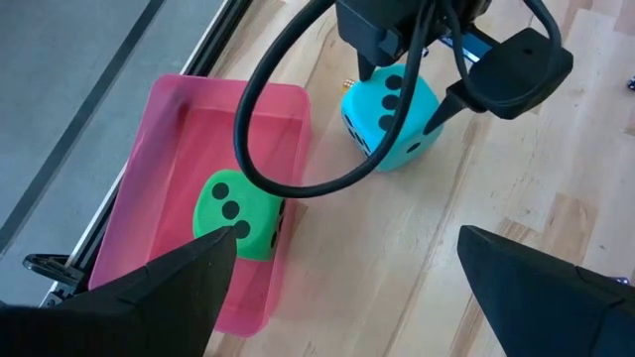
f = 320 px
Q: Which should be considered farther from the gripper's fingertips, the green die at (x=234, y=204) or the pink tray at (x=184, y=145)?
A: The pink tray
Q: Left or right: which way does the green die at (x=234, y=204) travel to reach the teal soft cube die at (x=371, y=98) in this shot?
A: Right
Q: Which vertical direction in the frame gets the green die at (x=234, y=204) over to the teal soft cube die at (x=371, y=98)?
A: Up
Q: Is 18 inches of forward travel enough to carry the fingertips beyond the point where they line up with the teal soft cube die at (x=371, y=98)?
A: Yep
